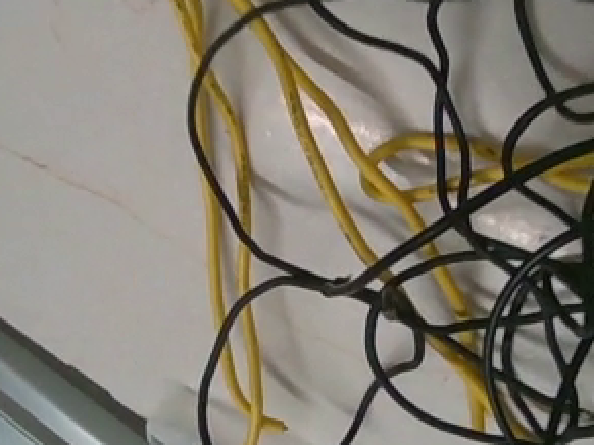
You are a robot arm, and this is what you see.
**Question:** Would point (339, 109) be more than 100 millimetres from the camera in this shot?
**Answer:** Yep.

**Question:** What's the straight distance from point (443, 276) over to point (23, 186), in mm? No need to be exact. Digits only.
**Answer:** 116

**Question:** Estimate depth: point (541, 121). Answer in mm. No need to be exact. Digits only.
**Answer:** 139

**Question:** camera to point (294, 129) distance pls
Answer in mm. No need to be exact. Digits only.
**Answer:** 165

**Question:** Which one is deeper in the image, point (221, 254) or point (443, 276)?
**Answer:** point (221, 254)

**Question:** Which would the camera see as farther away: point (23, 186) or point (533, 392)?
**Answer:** point (23, 186)

